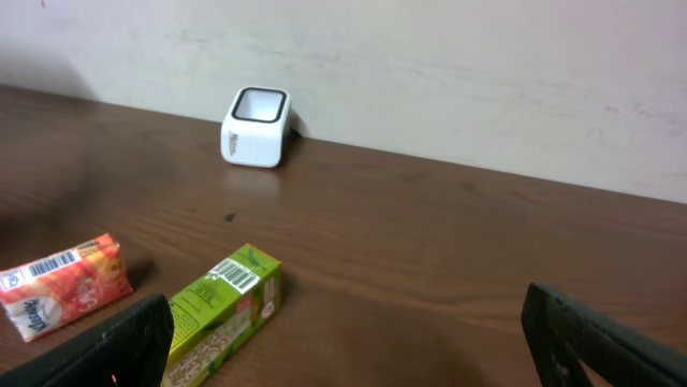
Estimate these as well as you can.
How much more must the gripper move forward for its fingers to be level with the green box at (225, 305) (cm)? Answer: 9.9 centimeters
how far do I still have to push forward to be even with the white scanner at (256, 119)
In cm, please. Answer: 41.2 centimeters
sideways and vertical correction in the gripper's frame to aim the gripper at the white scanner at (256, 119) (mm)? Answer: Left by 121 millimeters, down by 39 millimeters
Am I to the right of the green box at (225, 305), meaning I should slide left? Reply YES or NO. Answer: YES
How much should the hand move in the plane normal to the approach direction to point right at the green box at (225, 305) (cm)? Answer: Left by 7.3 centimeters, down by 8.7 centimeters
